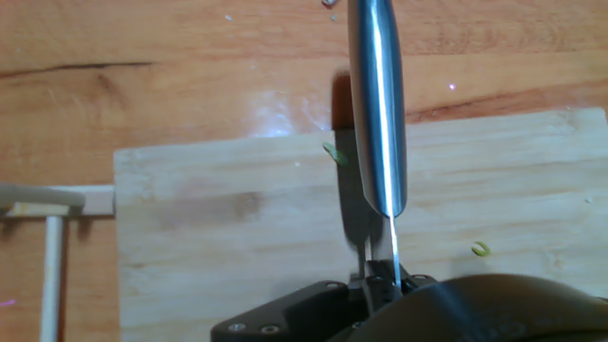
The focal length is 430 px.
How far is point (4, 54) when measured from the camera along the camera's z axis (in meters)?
0.30

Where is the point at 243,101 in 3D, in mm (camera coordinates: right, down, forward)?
(-47, -51, 305)

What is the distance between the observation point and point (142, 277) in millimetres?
268

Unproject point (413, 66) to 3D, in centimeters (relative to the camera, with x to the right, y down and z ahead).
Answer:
(7.6, -7.7, 31.4)

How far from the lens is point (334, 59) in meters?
0.31

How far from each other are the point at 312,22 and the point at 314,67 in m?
0.04

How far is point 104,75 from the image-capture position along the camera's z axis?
30.3 cm

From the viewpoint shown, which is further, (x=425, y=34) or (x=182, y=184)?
(x=425, y=34)

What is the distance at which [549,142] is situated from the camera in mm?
293

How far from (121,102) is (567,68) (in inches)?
12.77

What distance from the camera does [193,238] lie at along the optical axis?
27.3 cm

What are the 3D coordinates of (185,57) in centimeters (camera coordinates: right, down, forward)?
(-8.9, -8.2, 30.7)

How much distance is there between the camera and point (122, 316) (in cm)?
26.4

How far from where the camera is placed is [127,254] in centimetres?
26.9

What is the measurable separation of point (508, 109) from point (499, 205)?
0.08m

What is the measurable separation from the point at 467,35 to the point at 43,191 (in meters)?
0.31

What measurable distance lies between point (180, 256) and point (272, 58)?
0.15 metres

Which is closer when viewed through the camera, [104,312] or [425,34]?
[104,312]

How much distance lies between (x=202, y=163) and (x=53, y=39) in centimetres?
14.4

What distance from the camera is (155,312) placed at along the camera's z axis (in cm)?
26.5

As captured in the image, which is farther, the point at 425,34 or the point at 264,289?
the point at 425,34
